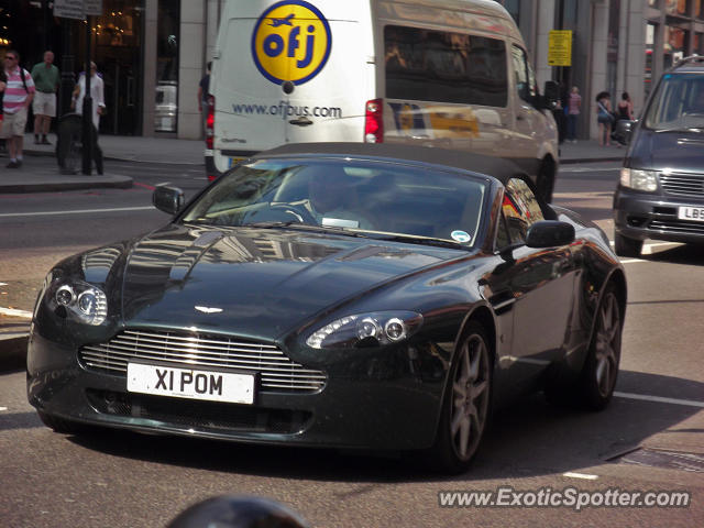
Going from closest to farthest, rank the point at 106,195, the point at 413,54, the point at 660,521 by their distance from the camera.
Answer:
the point at 660,521, the point at 413,54, the point at 106,195

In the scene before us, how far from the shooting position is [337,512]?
15.6ft

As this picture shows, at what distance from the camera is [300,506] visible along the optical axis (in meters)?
4.80

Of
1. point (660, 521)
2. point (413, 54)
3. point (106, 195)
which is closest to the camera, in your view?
point (660, 521)

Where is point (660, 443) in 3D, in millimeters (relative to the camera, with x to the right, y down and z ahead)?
(1387, 809, 6262)

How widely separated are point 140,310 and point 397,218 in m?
1.52

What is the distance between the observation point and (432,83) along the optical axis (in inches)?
593

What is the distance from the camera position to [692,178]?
14.0m

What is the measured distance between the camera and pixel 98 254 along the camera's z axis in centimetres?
588

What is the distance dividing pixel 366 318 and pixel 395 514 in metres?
0.76

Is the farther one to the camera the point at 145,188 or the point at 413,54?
the point at 145,188

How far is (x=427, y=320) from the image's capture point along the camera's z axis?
523cm

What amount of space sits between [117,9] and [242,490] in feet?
112

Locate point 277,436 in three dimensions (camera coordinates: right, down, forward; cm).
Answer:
(-27, 63, 508)

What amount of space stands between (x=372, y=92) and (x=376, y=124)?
12.5 inches

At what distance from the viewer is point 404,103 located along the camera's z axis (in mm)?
14391

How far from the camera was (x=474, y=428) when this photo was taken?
5566 millimetres

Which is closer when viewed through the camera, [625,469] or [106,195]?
[625,469]

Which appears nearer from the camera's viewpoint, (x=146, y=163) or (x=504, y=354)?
(x=504, y=354)

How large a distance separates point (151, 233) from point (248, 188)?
59 centimetres

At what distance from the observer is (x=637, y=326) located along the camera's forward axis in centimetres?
990

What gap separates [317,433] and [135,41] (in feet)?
111

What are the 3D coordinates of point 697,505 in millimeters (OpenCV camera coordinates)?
(1283, 895, 5164)
